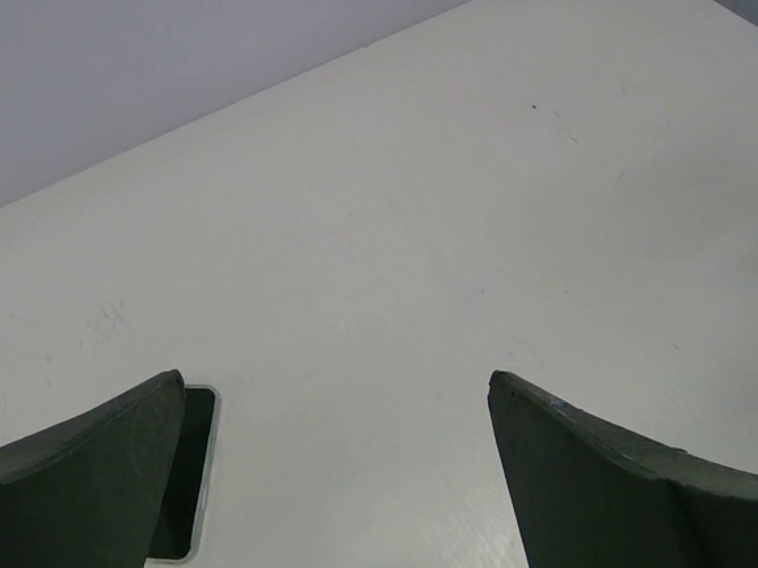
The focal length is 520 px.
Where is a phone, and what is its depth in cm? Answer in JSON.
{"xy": [188, 472], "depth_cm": 44.1}
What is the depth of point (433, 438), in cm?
43.6
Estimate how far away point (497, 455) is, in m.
0.423
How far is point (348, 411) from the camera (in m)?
0.457
